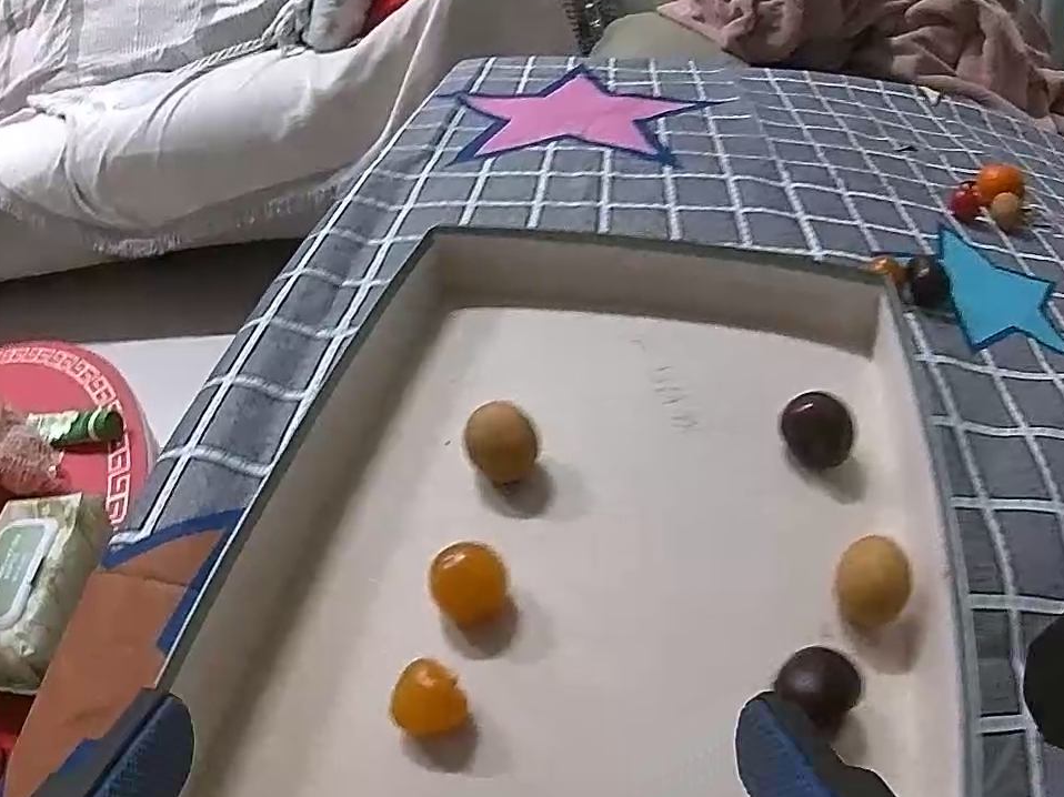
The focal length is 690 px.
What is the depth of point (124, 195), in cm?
113.4
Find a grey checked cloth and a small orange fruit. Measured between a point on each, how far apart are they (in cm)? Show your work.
Grey checked cloth: pixel (824, 165), depth ≈ 38.5 cm
Small orange fruit: pixel (430, 702), depth ≈ 17.5 cm
Gap in the image plane ≈ 38.3 cm
Depth gap = 38.5 - 17.5 = 21.0 cm
Distance = √(gap in the image plane² + depth gap²) = √(38.3² + 21.0²) = 43.7 cm
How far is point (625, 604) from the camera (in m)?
0.201
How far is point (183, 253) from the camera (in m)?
1.477
